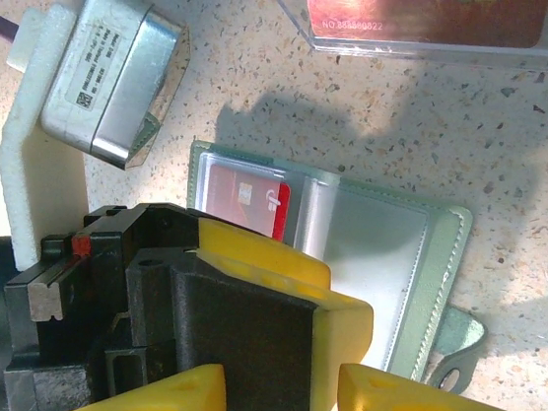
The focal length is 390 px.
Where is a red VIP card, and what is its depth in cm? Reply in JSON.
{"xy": [501, 24], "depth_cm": 12.6}
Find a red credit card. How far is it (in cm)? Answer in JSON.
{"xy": [252, 201], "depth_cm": 19.9}
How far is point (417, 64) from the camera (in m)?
0.152
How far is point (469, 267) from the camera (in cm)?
15.3
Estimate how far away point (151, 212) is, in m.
0.149
